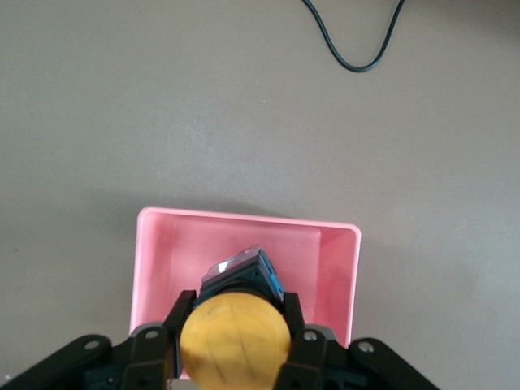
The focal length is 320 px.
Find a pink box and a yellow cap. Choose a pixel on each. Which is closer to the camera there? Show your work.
Pink box: pixel (313, 255), depth ≈ 27.3 cm
Yellow cap: pixel (236, 337), depth ≈ 10.5 cm
Comparison: 10.5 < 27.3
Closer to the camera: yellow cap
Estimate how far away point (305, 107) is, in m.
0.27
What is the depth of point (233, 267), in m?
0.16
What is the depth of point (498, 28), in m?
0.28
